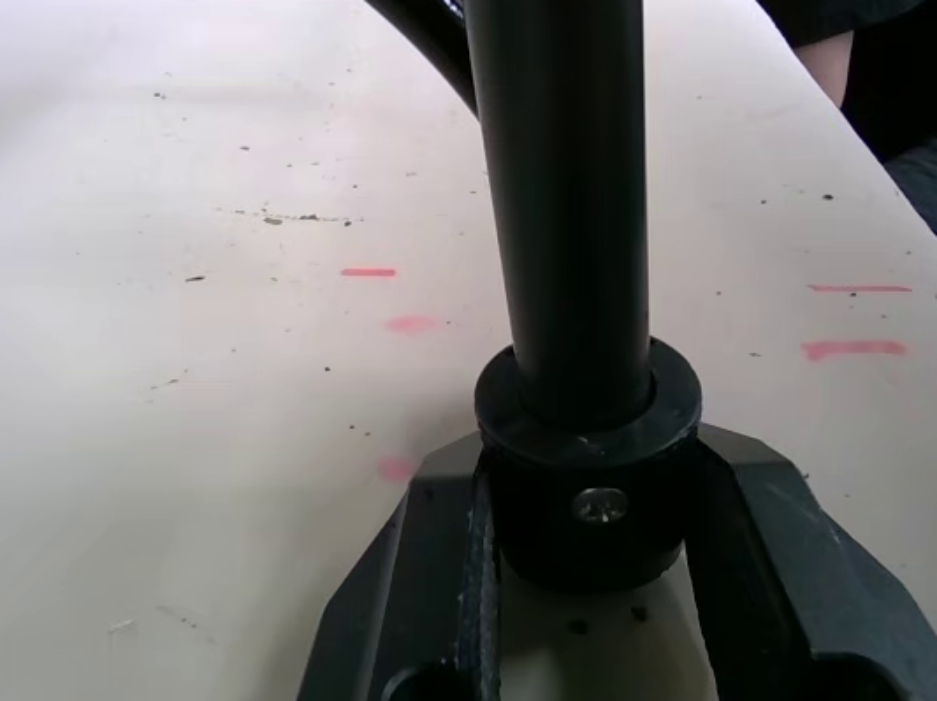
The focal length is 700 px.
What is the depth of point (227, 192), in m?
0.171
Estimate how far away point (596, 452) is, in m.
0.079
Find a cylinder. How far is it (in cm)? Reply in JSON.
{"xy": [556, 25], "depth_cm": 5.9}
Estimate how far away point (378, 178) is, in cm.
17.7
